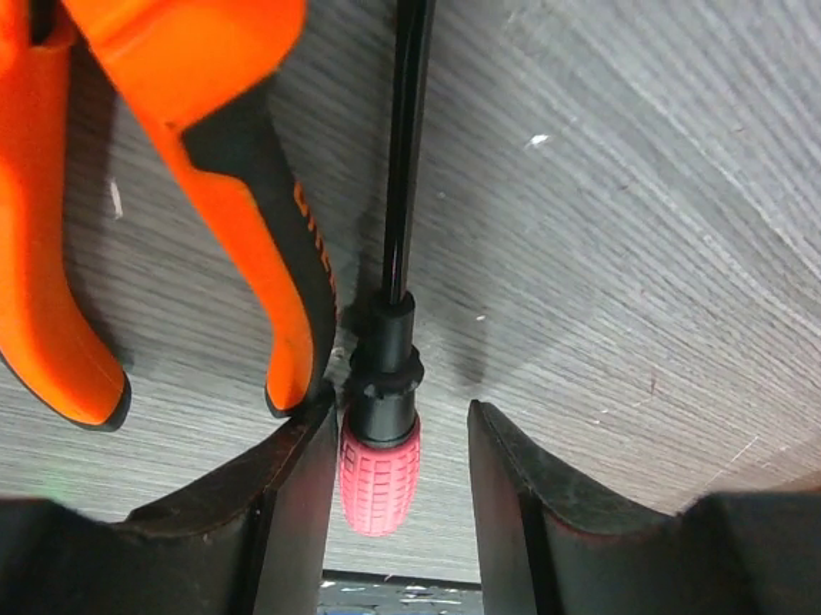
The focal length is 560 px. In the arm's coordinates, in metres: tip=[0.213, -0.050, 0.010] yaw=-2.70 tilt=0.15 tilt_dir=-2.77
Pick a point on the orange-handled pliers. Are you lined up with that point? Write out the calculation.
Orange-handled pliers: pixel (190, 63)
Going straight down, the gripper lands at: (400, 408)
Error right in the image ≈ -0.024 m
Error up in the image ≈ 0.102 m
Image right, in the arm's axes = (cos(yaw), sin(yaw)) = (cos(-2.70), sin(-2.70)) = (-0.904, -0.427)
Image up, in the arm's axes = (-sin(yaw), cos(yaw)) = (0.427, -0.904)
Move = error right × image right + error up × image up = -0.024 × (-0.904, -0.427) + 0.102 × (0.427, -0.904) = (0.065, -0.082) m
Target = tip + move = (0.213, -0.050) + (0.065, -0.082) = (0.278, -0.132) m
Distance to move = √(0.065² + (-0.082)²) = 0.105 m
Lined up (within 0.02 m)? 0.105 ≥ 0.02, so no
